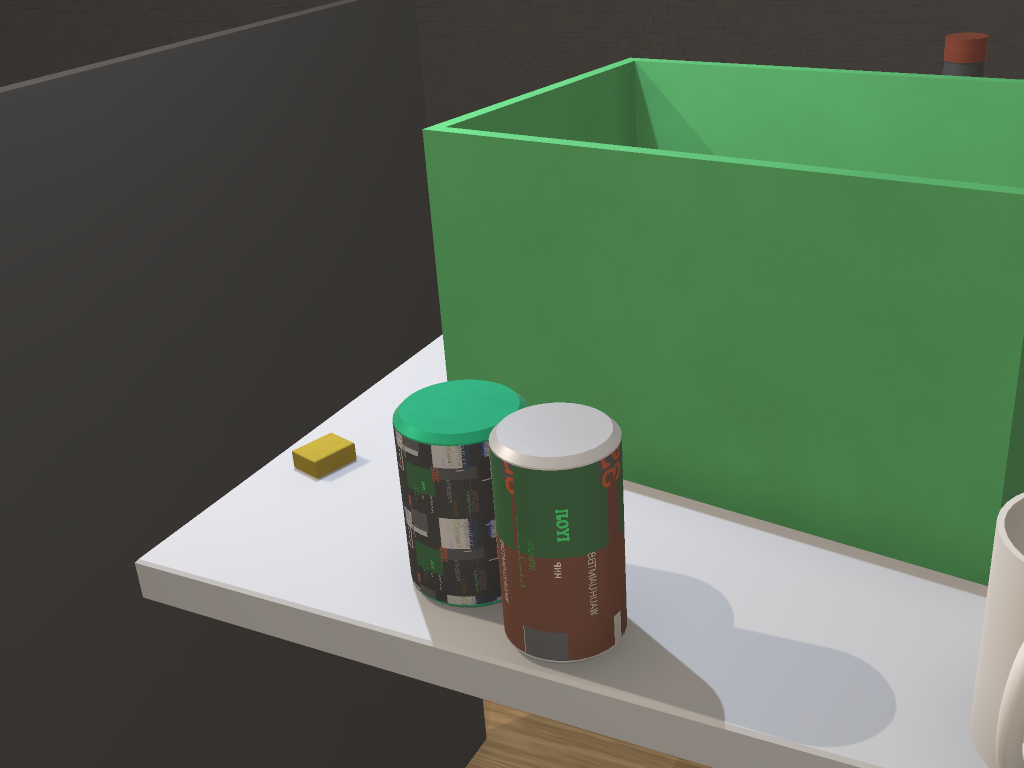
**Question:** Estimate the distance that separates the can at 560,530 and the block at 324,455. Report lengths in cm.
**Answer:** about 28.0 cm

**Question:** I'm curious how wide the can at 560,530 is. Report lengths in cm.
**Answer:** about 6.4 cm

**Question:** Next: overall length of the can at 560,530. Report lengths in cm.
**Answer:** about 13.3 cm

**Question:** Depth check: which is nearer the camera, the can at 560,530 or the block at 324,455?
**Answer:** the can

